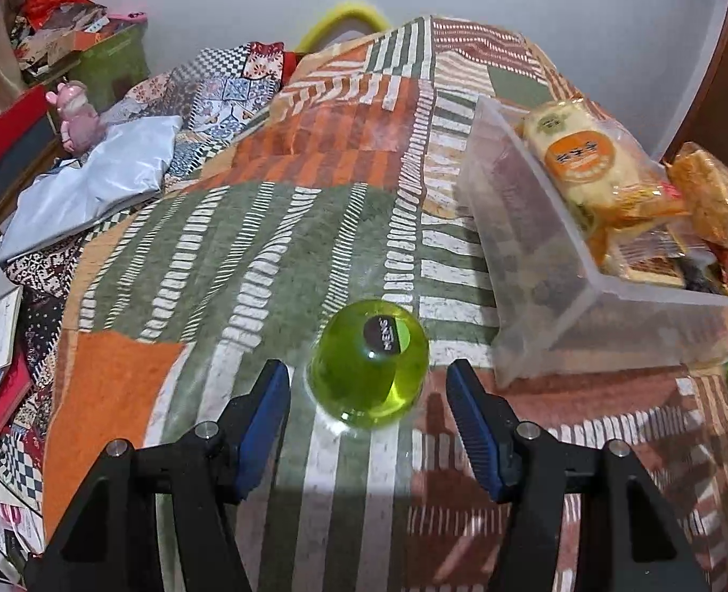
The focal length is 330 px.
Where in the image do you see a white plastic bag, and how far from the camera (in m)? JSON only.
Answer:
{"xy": [97, 190], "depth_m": 0.362}

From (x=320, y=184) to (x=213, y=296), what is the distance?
0.105 m

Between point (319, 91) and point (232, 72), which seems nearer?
point (319, 91)

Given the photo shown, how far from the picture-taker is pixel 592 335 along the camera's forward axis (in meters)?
0.105

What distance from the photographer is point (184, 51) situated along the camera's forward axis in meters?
1.037

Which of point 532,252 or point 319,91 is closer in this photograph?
point 532,252

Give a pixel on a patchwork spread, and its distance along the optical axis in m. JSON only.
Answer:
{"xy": [241, 270], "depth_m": 0.158}

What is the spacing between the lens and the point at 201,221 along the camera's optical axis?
188 mm

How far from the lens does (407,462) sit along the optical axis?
4.70 inches

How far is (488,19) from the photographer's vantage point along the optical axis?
989 millimetres

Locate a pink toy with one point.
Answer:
[73,118]

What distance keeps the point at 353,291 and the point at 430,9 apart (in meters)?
1.490

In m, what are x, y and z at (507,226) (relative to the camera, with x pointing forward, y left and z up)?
(0.147, -0.070, 0.033)

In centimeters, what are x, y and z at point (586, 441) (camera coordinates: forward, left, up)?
(11.6, -10.3, -6.9)

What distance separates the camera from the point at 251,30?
40.25 inches

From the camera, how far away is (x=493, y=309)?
16.8 centimetres

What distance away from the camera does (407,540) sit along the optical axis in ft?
0.324

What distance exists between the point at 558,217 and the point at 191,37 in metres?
1.684

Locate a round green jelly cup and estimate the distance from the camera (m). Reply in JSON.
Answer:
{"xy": [371, 366], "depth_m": 0.110}

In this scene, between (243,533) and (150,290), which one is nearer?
(243,533)

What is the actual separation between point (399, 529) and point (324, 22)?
155.5 cm
